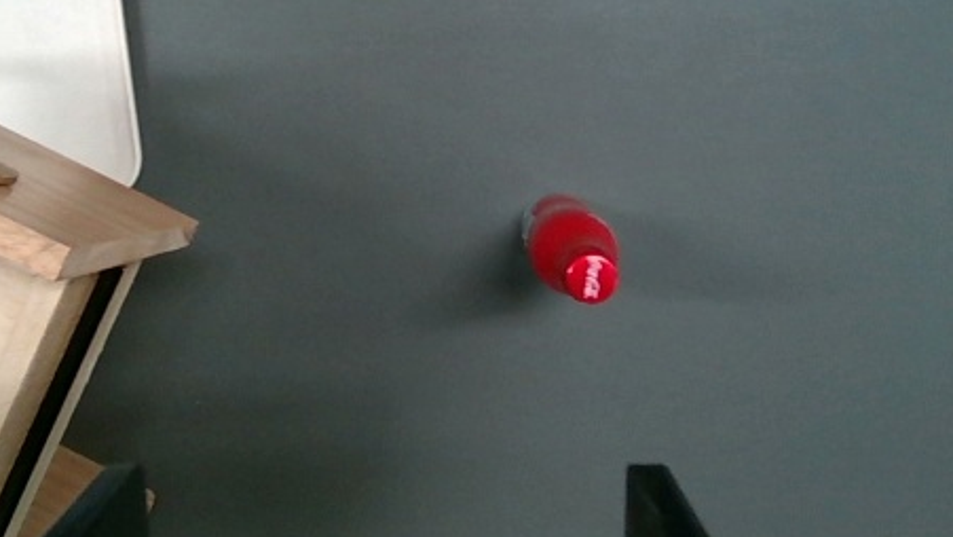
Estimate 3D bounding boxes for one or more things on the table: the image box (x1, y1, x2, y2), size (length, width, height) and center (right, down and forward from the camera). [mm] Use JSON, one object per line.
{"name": "red bottle", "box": [522, 195, 619, 304], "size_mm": [43, 40, 187], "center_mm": [56, -20, 522]}

